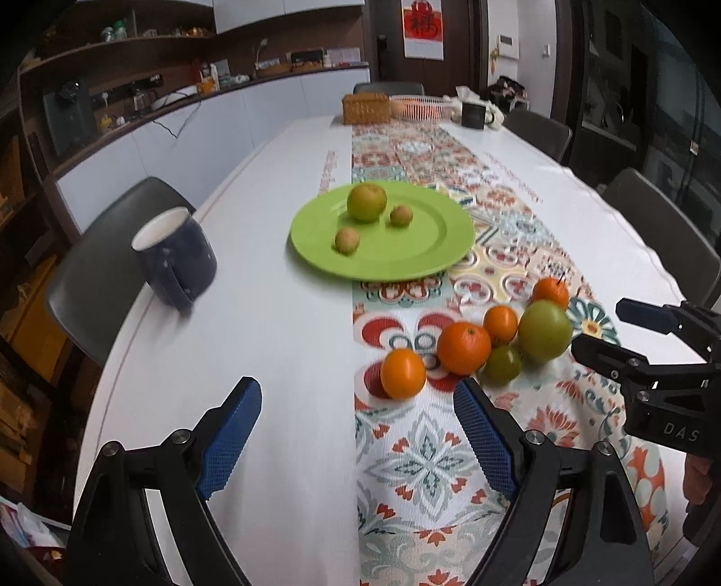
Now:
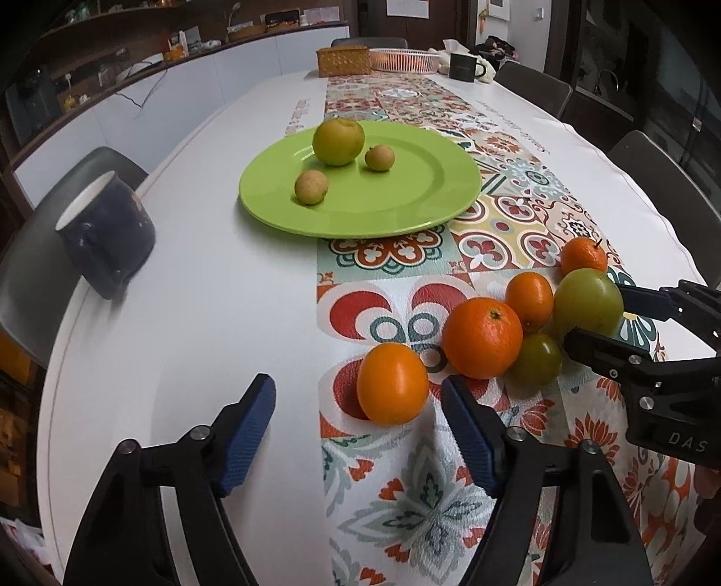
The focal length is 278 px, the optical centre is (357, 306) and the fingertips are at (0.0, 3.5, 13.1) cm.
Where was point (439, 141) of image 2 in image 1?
[446, 202]
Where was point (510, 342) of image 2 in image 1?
[481, 351]
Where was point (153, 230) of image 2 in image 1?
[215, 260]
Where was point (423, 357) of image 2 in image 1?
[424, 360]
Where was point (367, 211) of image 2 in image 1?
[389, 260]
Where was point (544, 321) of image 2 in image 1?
[509, 339]
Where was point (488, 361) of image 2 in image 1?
[465, 363]
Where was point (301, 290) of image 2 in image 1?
[340, 315]
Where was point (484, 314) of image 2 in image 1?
[462, 332]
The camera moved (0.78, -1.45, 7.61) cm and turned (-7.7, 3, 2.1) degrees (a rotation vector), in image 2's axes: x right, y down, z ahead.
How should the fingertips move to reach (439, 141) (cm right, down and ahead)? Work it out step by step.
Match in image 1: (446, 202)
Lens distortion: too large to triangulate
Depth ≈ 25.0 cm
Right of the camera ≈ 8.8 cm
Down from the camera ≈ -17.6 cm
Offset = (right, down, depth) − fingertips = (8.8, -17.6, 25.0) − (0.0, 3.5, 13.1) = (8.8, -21.1, 11.9) cm
Between the fingers? no
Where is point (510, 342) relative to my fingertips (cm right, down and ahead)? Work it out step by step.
Match in image 1: (481, 351)
Lens distortion: too large to triangulate
Depth ≈ 11.3 cm
Right of the camera ≈ 7.0 cm
Down from the camera ≈ 1.6 cm
Offset = (right, down, depth) − fingertips = (7.0, 1.6, 11.3) − (0.0, 3.5, 13.1) = (7.0, -1.9, -1.8) cm
Between the fingers? no
